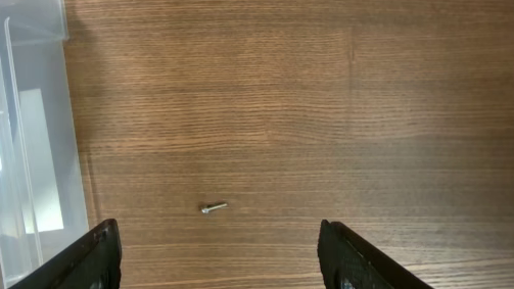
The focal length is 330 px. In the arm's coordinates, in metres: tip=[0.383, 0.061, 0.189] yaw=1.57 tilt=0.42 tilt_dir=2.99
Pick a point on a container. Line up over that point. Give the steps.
Container: at (13, 228)
Where the gripper would land: (213, 149)
Offset right in the image ≈ -0.101 m
Offset up in the image ≈ -0.022 m
Image right, in the arm's axes = (cos(yaw), sin(yaw)) = (cos(1.57), sin(1.57)) = (0.001, 1.000)
Image up, in the arm's axes = (-sin(yaw), cos(yaw)) = (-1.000, 0.001)
Move = offset right × image right + offset up × image up = -0.101 × (0.001, 1.000) + (-0.022) × (-1.000, 0.001) = (0.022, -0.101) m
Goal = tip + move = (0.383, 0.061) + (0.022, -0.101) = (0.405, -0.040) m
Length of the move = √(0.022² + (-0.101)²) = 0.103 m
Already lined up (within 0.02 m)? 0.103 ≥ 0.02, so no
